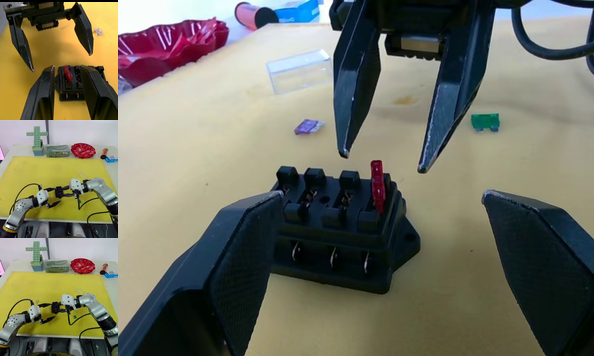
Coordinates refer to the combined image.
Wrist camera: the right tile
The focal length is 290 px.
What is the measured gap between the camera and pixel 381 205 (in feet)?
0.411

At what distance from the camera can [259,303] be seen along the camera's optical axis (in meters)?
0.078

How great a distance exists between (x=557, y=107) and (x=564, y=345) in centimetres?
20.6

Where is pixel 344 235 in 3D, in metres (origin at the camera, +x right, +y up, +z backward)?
(-0.004, -0.027, -0.124)

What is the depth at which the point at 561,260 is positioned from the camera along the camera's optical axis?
0.063 m

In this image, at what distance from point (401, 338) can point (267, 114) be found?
22.6 cm

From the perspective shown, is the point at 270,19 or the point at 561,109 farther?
the point at 270,19

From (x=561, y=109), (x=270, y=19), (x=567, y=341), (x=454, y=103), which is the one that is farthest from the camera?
(x=270, y=19)

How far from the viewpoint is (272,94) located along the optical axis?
30.9 cm

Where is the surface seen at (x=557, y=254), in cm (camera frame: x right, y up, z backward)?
(4.6, -1.9, -6.5)

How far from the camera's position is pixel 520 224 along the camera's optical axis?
7.9 centimetres

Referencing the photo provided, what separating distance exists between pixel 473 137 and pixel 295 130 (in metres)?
0.136

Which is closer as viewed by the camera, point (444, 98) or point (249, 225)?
point (249, 225)

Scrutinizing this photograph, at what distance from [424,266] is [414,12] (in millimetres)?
114

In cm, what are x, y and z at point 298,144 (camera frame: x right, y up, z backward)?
(-4.2, 2.1, -22.6)

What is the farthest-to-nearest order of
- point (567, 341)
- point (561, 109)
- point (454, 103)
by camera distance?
point (561, 109), point (454, 103), point (567, 341)

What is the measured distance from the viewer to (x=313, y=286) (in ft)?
0.437

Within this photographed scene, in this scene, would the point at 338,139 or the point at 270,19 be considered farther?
the point at 270,19

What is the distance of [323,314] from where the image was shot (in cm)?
12.1

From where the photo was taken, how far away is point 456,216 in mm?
150

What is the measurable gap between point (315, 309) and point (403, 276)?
41 millimetres

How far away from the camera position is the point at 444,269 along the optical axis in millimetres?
130
